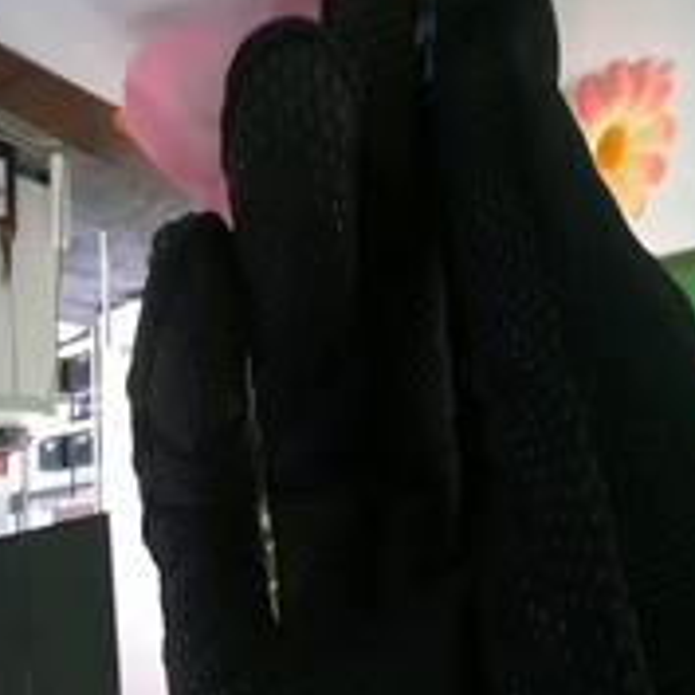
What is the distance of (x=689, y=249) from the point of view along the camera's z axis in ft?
0.998

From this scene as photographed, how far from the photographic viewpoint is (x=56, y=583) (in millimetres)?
619

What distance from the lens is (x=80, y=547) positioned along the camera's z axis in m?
0.651

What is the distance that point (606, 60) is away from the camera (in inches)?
5.26

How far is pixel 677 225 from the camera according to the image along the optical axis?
261 millimetres

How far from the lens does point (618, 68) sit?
0.435 ft

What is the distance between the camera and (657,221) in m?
0.250
